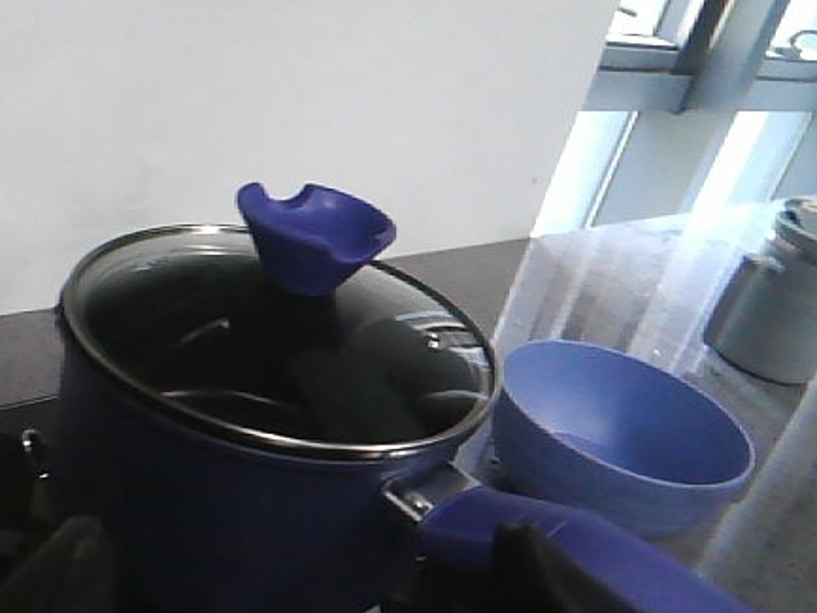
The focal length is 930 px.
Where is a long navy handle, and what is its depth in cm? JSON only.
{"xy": [683, 612], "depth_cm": 22.4}
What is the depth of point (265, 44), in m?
0.623
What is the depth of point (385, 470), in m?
0.294
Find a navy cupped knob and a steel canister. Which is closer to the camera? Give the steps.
Navy cupped knob: at (317, 232), depth ~ 34.6 cm
Steel canister: at (783, 283), depth ~ 74.1 cm
Comparison: 34.6 < 74.1
Closer: navy cupped knob
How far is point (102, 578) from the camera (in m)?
0.104
